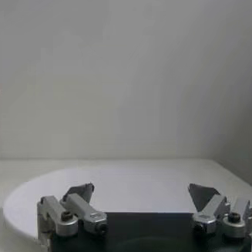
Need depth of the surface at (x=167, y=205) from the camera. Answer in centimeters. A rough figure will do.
42 centimeters.
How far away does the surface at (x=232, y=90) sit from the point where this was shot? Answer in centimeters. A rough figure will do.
76 centimeters.
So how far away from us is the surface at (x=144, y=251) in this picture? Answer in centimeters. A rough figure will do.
13 centimeters.
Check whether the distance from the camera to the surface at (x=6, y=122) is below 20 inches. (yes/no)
No.
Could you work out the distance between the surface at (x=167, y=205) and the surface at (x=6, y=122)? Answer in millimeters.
539 millimeters.
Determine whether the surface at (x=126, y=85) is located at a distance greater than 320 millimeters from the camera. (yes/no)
Yes.
